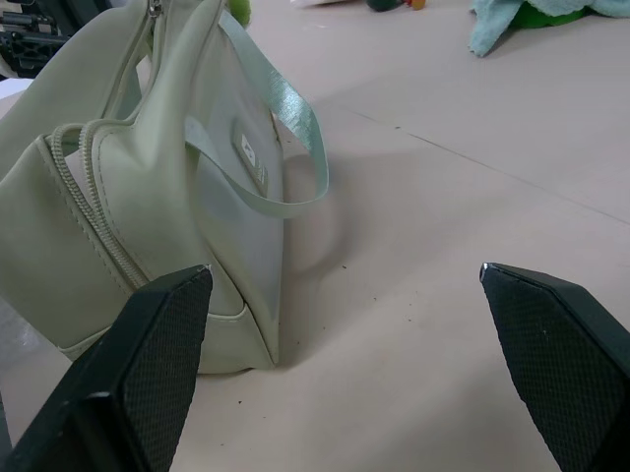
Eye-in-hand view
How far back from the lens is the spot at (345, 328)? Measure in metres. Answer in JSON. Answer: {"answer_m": 0.21}
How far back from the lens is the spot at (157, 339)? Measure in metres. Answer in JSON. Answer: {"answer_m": 0.07}
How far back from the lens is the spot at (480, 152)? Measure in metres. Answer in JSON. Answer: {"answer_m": 0.30}
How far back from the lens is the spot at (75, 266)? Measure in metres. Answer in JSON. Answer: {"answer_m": 0.14}
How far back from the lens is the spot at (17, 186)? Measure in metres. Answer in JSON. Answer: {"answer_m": 0.13}
